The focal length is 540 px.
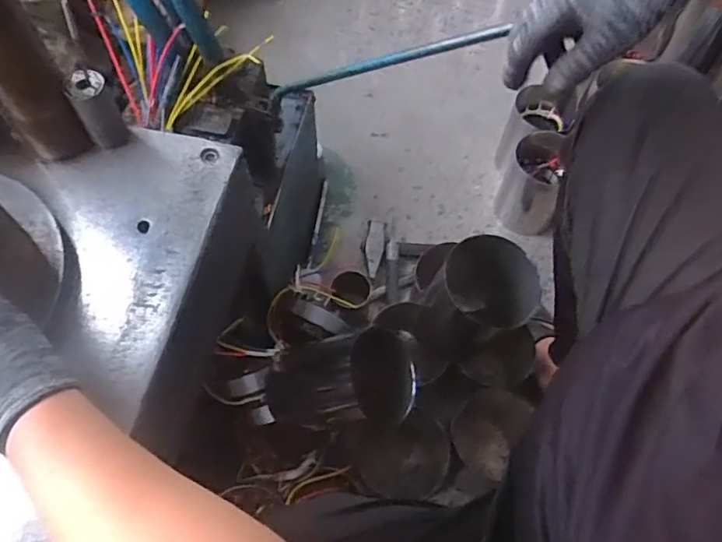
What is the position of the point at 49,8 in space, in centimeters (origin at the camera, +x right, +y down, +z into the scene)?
(-38.0, -32.0, 66.3)

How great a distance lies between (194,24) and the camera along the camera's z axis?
0.62 metres

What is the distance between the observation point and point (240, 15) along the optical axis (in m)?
1.32

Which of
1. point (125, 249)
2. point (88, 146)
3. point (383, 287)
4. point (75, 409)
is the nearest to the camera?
point (75, 409)

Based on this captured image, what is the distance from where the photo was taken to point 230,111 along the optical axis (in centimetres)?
71.0

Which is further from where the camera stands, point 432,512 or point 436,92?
point 436,92

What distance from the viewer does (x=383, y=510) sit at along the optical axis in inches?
17.15

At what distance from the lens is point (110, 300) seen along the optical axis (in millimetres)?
486

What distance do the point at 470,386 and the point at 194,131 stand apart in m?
0.50

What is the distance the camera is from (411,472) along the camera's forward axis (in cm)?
83.3

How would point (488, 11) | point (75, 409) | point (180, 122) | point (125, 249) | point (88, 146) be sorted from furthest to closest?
point (488, 11), point (180, 122), point (88, 146), point (125, 249), point (75, 409)

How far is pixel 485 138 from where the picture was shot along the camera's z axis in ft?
3.77

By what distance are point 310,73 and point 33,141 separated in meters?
0.83

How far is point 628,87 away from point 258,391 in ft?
1.90

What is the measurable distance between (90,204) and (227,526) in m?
0.35

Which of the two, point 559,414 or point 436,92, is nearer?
point 559,414

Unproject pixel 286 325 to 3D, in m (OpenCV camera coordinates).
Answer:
(-0.113, 0.082, 0.827)

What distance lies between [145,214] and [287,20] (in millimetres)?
927

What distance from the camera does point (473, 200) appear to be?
110.1 cm

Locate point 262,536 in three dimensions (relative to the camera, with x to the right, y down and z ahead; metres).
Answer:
(-0.060, 0.162, 0.332)

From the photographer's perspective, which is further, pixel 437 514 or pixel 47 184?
pixel 47 184

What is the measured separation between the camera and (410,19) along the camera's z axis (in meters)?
1.36

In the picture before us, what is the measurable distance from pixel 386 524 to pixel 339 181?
0.77 m
